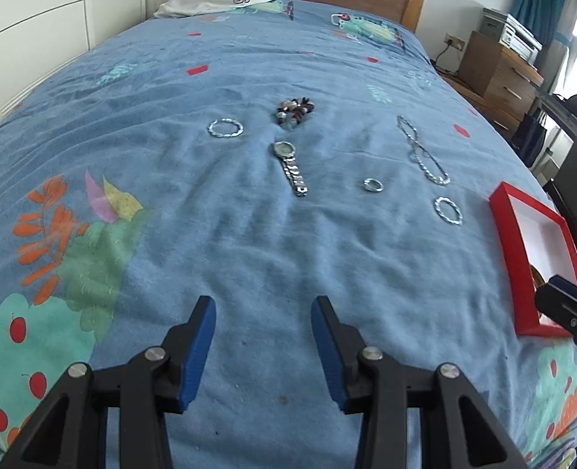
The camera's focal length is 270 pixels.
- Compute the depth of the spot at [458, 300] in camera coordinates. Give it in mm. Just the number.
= 206
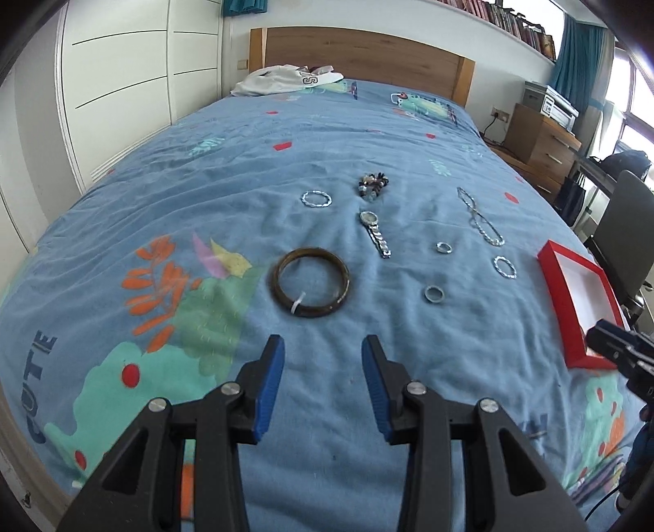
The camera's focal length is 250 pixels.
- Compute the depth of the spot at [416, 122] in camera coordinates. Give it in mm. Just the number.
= 827
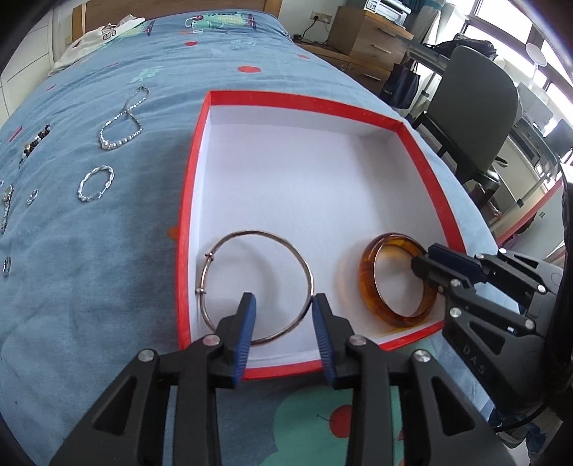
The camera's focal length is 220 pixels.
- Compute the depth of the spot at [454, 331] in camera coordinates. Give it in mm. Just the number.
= 82
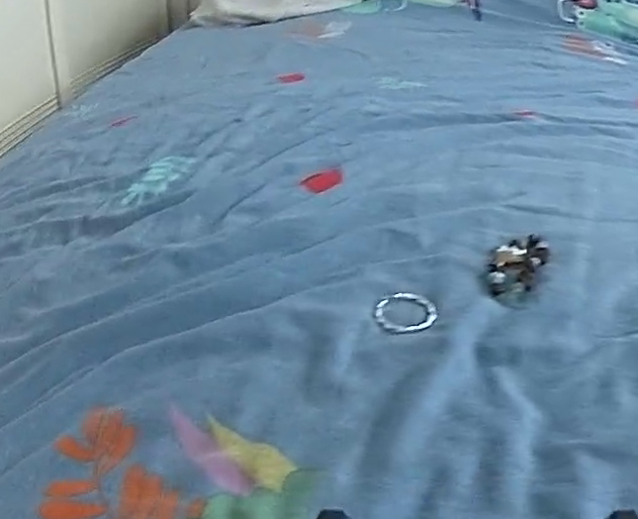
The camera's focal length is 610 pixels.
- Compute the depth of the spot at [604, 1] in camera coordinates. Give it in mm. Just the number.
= 1260
